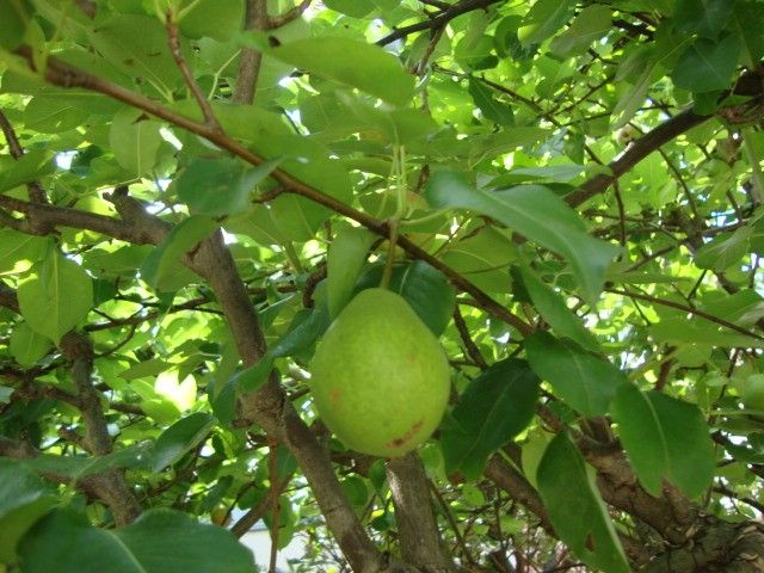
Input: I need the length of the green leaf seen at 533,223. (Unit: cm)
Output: Looks like 8.0 cm.
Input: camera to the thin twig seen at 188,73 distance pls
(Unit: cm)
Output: The camera is 52.8 cm from the thin twig seen at 188,73.
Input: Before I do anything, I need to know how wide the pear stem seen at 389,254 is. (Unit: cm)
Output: Around 0.4 cm across.
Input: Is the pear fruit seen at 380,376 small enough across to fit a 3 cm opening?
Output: no
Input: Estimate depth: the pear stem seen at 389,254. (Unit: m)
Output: That's 0.595 m.
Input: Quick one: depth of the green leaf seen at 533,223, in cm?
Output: 49.9 cm.
